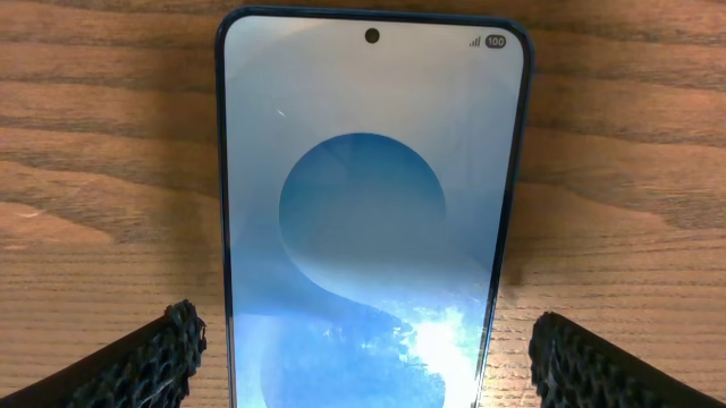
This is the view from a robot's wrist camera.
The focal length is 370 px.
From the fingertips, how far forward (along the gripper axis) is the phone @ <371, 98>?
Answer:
Approximately 0.021 m
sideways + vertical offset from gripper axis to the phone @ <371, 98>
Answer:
Right 0.002 m; up 0.056 m
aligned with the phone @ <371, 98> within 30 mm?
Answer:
No
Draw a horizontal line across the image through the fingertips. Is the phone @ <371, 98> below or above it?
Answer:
Above
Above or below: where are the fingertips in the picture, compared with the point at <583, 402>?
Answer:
Above
